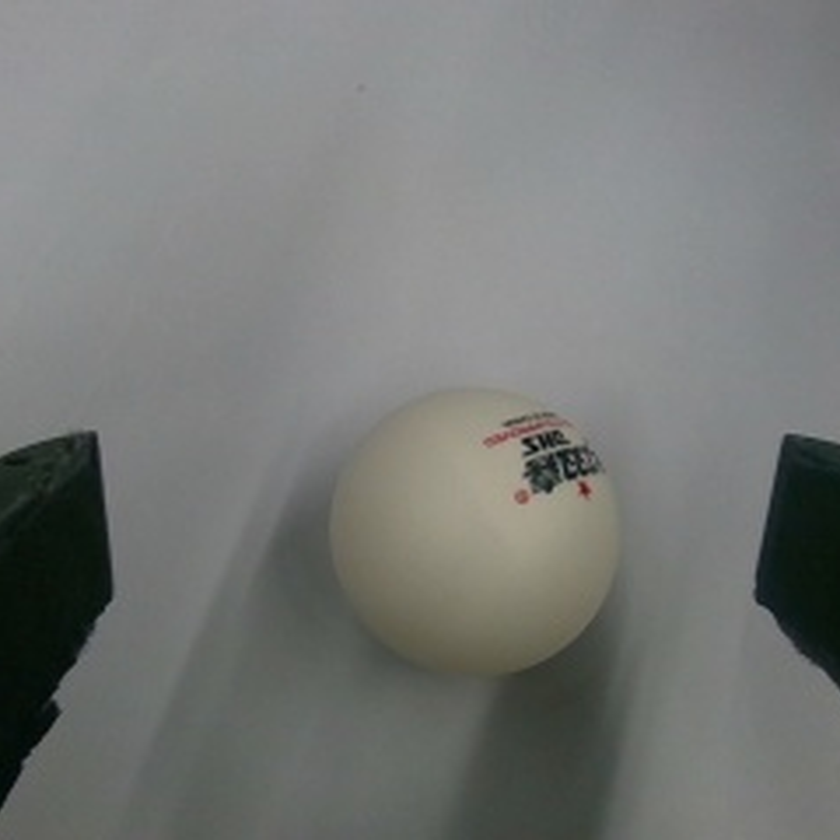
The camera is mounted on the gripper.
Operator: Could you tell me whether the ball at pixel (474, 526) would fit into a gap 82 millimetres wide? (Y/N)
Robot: Y
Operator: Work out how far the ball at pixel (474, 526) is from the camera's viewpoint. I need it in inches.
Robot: 3.6 inches
